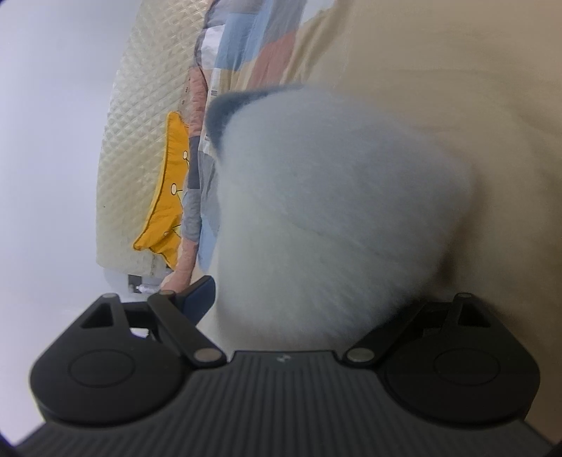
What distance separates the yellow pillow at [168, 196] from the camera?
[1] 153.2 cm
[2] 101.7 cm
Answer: [2]
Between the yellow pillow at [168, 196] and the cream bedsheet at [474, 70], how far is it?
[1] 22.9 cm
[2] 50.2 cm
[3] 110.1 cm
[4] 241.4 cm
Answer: [3]
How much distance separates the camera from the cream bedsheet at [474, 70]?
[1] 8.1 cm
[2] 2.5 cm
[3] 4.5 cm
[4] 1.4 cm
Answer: [1]
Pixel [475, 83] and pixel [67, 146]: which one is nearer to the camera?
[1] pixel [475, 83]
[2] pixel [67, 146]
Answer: [1]
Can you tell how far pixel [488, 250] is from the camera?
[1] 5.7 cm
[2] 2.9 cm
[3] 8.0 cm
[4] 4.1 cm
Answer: [3]
